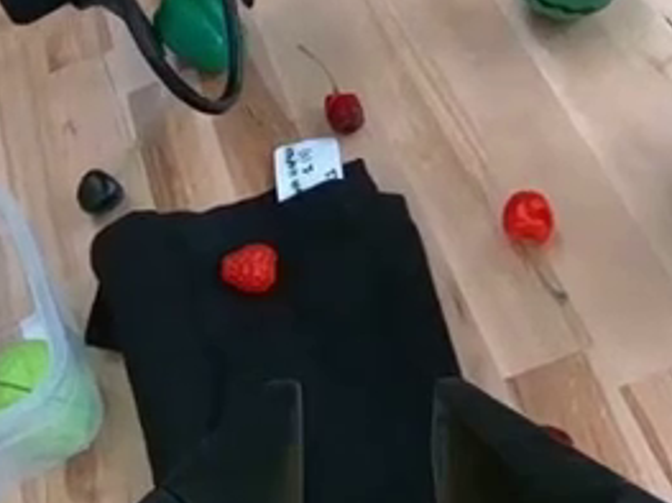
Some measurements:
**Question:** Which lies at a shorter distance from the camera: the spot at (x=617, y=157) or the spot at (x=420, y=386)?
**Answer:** Going with the spot at (x=420, y=386).

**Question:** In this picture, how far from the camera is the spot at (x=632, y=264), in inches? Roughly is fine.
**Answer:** Approximately 15 inches.

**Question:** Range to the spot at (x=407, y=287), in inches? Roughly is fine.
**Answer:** It's 16 inches away.

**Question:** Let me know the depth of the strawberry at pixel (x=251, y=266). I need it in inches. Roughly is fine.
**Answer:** It's 16 inches away.

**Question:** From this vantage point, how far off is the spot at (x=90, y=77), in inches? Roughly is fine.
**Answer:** Somewhere near 20 inches.

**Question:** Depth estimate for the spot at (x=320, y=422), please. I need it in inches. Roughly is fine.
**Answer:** It's roughly 14 inches from the lens.

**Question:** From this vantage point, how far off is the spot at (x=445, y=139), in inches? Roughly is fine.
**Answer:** Depth: 18 inches.

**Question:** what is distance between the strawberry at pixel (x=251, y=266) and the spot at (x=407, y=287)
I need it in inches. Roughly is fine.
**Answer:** Roughly 3 inches.

